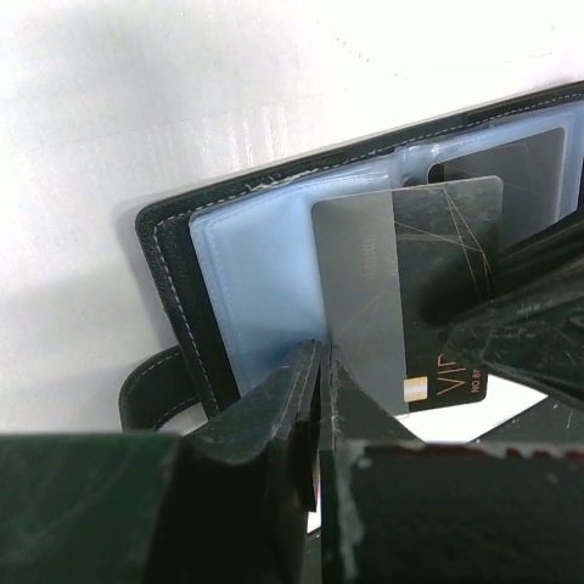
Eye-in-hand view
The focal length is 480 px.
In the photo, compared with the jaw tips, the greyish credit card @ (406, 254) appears higher.
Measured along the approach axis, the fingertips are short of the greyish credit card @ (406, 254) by 0.7 inches.
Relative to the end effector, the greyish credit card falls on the right.
